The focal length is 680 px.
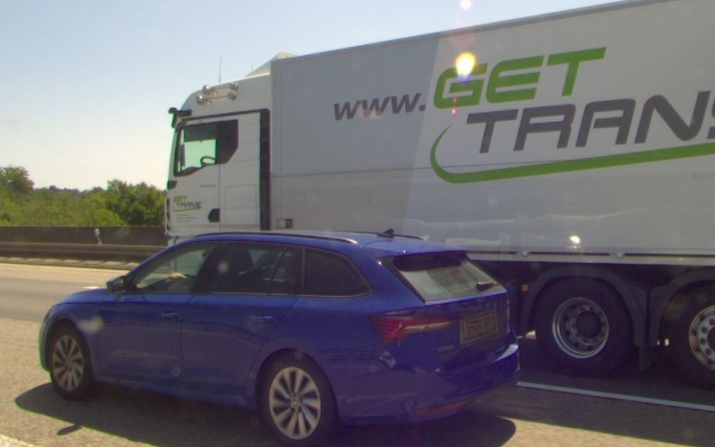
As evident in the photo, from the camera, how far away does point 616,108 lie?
6469mm

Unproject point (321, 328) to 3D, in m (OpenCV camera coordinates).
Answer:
(-0.22, 0.66, 4.57)

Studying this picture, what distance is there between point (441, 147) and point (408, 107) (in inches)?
26.2

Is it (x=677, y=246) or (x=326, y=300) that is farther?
(x=677, y=246)

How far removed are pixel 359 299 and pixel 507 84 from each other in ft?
12.0

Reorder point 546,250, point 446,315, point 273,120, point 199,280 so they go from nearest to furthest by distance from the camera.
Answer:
point 446,315 < point 199,280 < point 546,250 < point 273,120

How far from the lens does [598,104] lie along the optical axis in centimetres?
663

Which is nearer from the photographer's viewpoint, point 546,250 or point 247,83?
point 546,250

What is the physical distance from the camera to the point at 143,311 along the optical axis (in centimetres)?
571

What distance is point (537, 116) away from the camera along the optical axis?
6.98 meters

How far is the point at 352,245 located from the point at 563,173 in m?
2.98

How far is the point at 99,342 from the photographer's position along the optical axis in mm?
6113

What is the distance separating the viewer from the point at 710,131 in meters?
5.93

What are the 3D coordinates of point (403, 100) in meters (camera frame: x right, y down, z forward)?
(0.55, -1.38, 7.98)

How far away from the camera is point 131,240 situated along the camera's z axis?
26956mm

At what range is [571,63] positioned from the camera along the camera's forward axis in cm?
678

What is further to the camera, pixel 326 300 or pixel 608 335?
pixel 608 335

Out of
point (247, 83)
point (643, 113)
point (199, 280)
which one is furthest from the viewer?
point (247, 83)

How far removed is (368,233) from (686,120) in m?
3.22

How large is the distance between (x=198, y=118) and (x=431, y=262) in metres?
6.48

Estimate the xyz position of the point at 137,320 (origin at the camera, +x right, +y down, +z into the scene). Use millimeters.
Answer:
(-1730, 747, 5686)

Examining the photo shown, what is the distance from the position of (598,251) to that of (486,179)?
4.76 ft

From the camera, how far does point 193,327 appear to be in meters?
5.31
